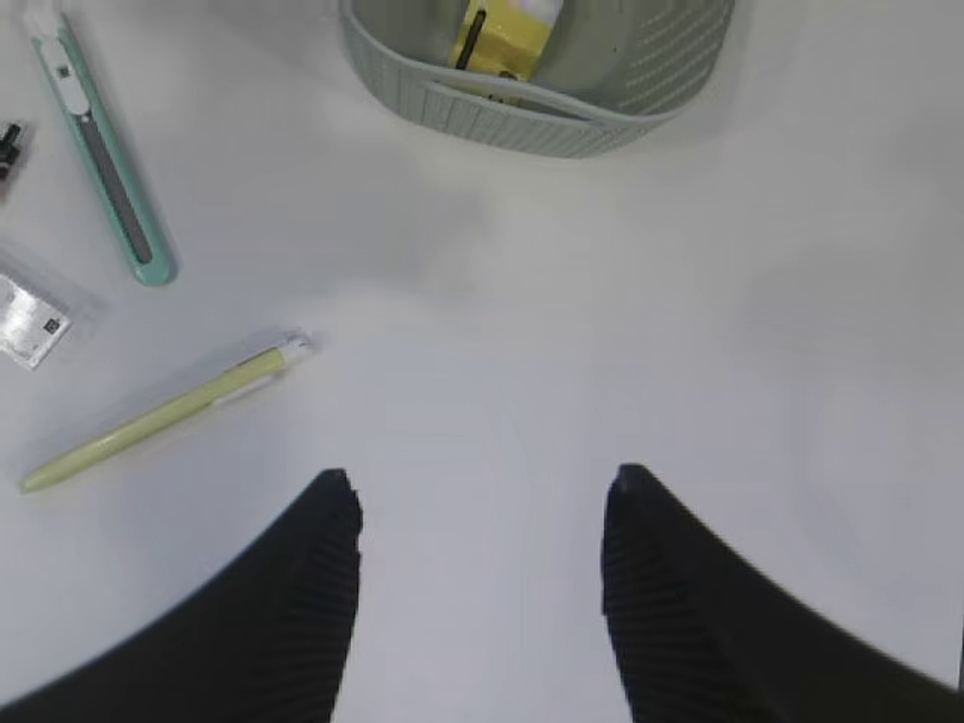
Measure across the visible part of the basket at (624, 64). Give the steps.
True size ≈ 13.9 cm
Opposite edges: (362, 79), (707, 79)
Apparent size = 707 - 362 = 345 px
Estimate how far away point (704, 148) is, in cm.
37.6
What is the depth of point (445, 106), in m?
0.295
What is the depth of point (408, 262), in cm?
34.7
